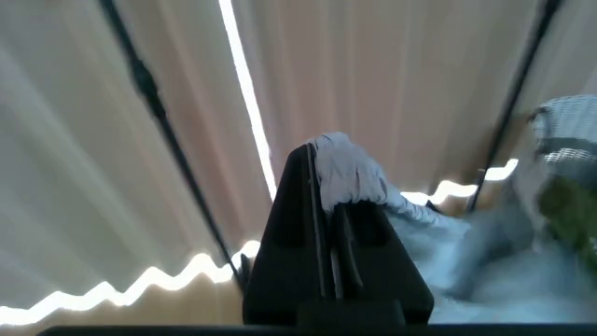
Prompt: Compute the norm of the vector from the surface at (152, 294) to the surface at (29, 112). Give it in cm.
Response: 73.0 cm

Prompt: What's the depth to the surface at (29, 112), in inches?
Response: 25.5 in

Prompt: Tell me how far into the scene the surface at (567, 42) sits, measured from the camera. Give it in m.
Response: 0.928 m

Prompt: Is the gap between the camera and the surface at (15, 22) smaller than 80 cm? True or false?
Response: true

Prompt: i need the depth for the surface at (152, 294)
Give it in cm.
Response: 109.6 cm

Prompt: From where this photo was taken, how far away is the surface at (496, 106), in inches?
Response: 39.5 in

